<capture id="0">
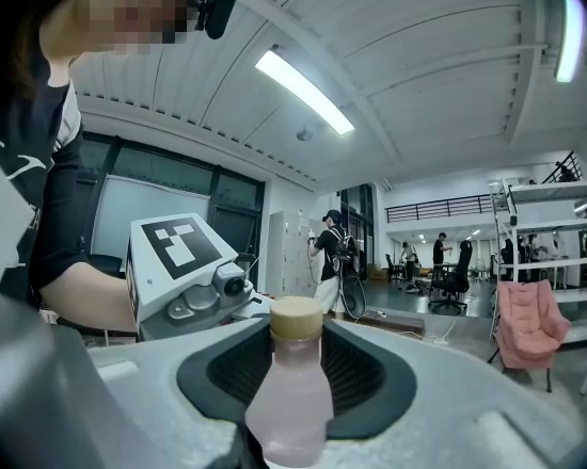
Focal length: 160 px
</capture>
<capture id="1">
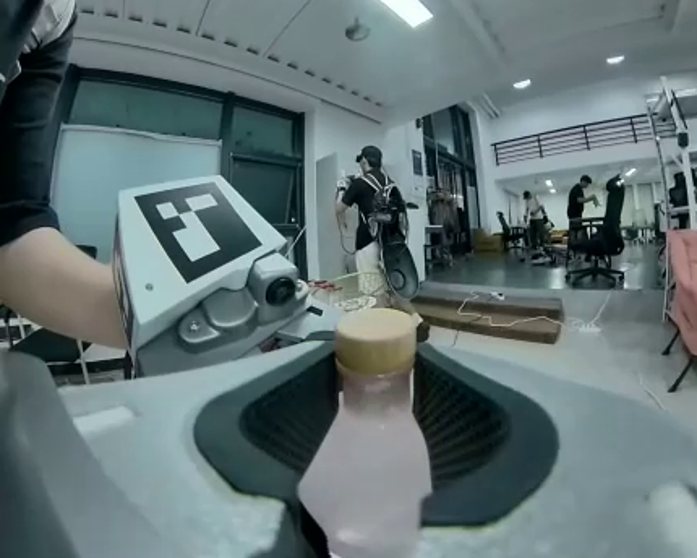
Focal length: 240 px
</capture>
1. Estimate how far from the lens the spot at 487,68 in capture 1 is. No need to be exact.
Depth: 187 centimeters.
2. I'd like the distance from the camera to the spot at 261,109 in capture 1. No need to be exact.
Roughly 243 centimeters from the viewpoint.
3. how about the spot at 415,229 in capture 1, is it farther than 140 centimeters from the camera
Yes.
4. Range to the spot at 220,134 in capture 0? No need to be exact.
It's roughly 220 centimeters from the lens.
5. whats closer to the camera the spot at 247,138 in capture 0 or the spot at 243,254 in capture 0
Going with the spot at 247,138 in capture 0.
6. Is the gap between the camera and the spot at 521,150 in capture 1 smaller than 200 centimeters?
No.
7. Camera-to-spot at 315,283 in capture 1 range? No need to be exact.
It's roughly 273 centimeters from the lens.
